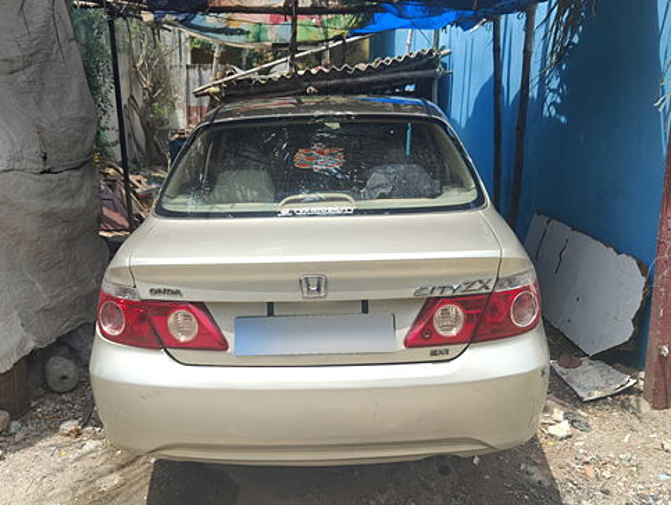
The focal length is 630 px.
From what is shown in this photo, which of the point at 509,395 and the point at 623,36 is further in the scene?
the point at 623,36

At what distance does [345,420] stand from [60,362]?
250cm

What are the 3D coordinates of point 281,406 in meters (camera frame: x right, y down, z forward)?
(-0.19, 0.54, 2.16)

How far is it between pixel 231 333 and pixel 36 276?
2154mm

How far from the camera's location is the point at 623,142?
14.2ft

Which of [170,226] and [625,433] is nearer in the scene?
[170,226]

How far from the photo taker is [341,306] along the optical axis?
7.33 ft

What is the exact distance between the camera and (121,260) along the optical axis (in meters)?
2.33

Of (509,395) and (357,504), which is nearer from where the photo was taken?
(509,395)

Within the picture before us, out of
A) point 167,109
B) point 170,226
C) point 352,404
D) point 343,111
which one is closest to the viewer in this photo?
point 352,404

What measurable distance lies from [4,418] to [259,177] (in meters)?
2.01

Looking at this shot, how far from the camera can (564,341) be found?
15.3ft

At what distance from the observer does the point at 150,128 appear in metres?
15.8

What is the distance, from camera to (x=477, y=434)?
7.37ft

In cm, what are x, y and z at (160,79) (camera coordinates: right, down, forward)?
(-445, -437, 1609)

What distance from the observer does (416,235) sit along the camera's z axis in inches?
94.6

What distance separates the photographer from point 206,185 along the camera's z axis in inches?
119

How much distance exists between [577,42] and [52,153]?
412 cm

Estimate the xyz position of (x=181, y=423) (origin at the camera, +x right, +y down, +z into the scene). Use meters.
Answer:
(-0.55, 0.61, 2.21)

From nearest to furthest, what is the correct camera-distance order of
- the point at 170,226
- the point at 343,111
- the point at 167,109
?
1. the point at 170,226
2. the point at 343,111
3. the point at 167,109

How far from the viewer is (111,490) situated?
2947mm

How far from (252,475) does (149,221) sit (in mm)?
1306

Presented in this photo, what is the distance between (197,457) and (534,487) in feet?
5.35
